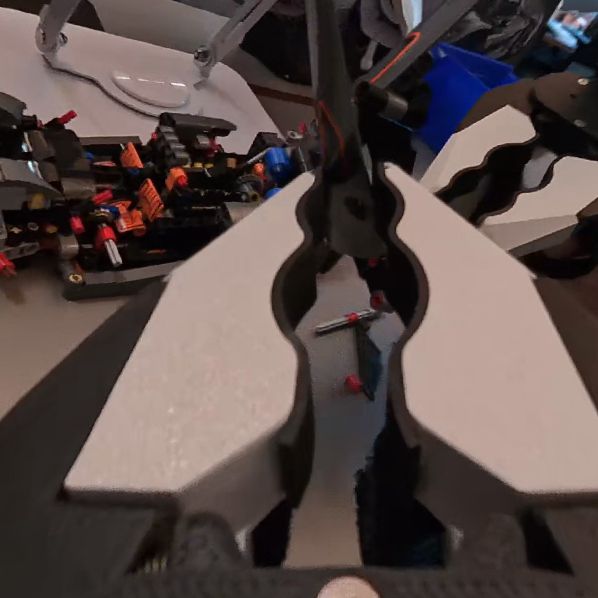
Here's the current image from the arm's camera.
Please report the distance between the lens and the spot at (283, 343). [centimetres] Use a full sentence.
Looking through the camera, the spot at (283, 343) is about 8.4cm away.

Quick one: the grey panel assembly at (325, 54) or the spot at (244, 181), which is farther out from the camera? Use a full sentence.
Depth comparison of the spot at (244, 181) and the grey panel assembly at (325, 54): the farther is the spot at (244, 181).

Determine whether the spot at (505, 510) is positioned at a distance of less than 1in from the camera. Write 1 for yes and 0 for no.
0

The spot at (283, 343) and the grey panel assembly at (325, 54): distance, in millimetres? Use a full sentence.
The spot at (283, 343) and the grey panel assembly at (325, 54) sit about 73mm from each other.

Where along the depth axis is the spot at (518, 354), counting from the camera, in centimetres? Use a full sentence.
The estimated depth of the spot at (518, 354) from the camera is 7.9cm.

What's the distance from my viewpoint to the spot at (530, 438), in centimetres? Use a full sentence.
From the viewpoint of this photo, the spot at (530, 438) is 6.9cm away.

